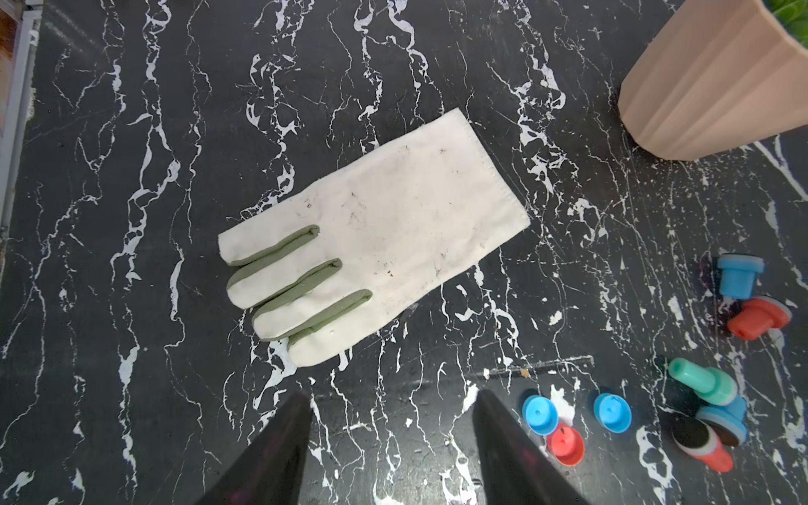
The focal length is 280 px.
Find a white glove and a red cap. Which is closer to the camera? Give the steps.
White glove: pixel (394, 223), depth ≈ 25.2 cm
Red cap: pixel (565, 440), depth ≈ 22.8 cm
Compare the depths: 22.8 < 25.2
Answer: red cap
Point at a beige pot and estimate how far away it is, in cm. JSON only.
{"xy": [713, 90], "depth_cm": 20.6}
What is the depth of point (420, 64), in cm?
29.8
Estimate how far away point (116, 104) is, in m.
0.28
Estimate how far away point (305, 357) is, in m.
0.23
